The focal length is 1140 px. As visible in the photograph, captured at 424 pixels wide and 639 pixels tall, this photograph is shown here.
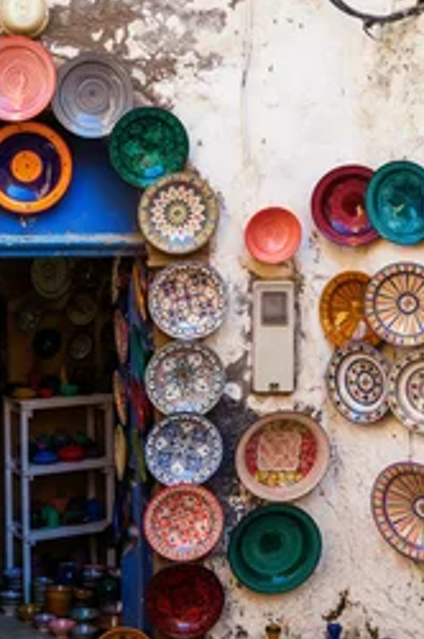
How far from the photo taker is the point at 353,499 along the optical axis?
5703 millimetres

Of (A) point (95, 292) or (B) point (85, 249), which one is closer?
(B) point (85, 249)

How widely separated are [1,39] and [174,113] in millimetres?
909

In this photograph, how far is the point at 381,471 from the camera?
18.4 feet

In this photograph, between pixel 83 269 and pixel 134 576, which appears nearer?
pixel 134 576

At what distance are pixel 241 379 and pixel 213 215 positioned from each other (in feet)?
2.74

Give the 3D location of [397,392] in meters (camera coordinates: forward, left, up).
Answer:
(5.55, -0.88, -0.35)

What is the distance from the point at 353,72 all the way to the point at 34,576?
12.3ft

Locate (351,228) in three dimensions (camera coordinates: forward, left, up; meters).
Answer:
(5.61, -0.68, 0.44)

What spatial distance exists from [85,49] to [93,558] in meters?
3.50

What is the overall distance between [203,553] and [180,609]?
343 mm

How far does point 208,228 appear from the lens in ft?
18.2

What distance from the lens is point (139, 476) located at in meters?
5.99

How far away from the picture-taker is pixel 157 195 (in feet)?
18.2

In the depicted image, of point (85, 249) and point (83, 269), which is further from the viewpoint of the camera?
point (83, 269)

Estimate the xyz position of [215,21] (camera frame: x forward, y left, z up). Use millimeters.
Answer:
(5578, -17, 1453)

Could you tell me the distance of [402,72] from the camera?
217 inches

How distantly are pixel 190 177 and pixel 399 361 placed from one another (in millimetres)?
1343

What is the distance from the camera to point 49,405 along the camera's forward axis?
276 inches

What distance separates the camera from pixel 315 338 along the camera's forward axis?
5.72 metres

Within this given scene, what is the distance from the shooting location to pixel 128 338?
608 centimetres
